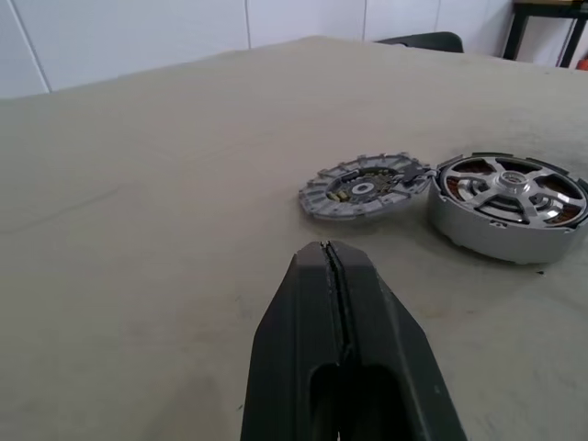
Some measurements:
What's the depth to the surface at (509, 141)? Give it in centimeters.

33.1 cm

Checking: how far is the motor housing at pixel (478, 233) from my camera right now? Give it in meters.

0.193 m

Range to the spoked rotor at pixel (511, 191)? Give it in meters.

0.208 m

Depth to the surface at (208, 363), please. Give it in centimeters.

15.6 cm

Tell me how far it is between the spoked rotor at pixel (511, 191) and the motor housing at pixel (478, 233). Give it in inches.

1.6 in

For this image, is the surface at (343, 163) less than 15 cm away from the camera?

No

